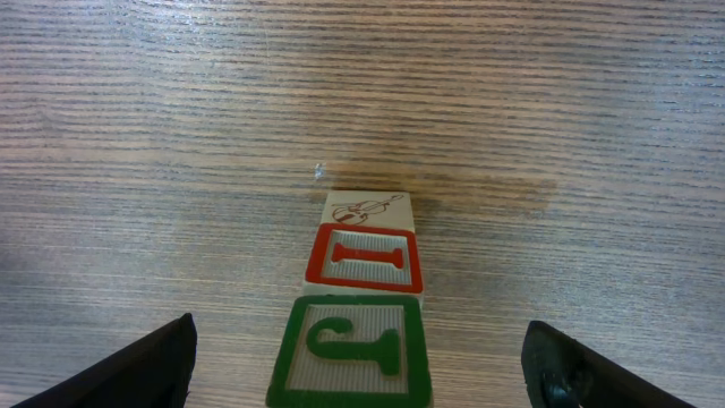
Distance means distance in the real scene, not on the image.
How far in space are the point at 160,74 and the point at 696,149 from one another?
190mm

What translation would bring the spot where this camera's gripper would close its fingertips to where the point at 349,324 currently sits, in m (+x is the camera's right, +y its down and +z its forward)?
(-0.002, -0.009, -0.015)

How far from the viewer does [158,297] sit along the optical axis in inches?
6.79

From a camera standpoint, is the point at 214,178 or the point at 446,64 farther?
the point at 214,178

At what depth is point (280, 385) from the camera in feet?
0.222

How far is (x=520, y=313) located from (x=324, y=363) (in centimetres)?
12.5

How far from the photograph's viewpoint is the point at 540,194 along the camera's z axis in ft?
0.457

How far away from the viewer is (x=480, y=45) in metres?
0.118

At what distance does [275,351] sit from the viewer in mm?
185

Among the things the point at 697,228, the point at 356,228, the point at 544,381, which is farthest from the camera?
the point at 697,228

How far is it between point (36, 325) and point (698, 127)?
0.301 m

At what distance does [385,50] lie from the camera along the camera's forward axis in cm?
12.0

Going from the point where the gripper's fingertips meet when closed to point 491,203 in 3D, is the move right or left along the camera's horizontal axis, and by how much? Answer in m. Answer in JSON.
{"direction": "right", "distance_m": 0.051}

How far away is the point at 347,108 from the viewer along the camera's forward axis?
0.129 m

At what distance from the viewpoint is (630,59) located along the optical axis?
117 mm

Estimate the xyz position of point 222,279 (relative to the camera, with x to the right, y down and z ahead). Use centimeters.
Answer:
(-6.2, 3.5, 16.6)

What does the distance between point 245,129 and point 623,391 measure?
127 millimetres

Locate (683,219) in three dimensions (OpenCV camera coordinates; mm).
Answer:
(126, 6, 141)

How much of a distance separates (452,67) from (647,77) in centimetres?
6.4

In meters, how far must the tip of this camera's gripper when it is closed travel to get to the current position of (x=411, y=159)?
0.068

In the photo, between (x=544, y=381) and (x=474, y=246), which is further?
(x=474, y=246)

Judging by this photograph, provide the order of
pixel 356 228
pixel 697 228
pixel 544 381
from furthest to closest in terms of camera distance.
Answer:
pixel 697 228, pixel 356 228, pixel 544 381

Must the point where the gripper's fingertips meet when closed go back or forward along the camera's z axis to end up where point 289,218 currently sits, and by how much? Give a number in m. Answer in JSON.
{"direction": "forward", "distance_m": 0.055}

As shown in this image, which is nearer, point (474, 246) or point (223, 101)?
point (223, 101)

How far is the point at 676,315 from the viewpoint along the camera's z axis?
0.161m

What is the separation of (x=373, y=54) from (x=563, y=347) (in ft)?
0.323

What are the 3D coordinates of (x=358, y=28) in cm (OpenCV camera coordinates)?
(0.0, -5.6, 11.7)
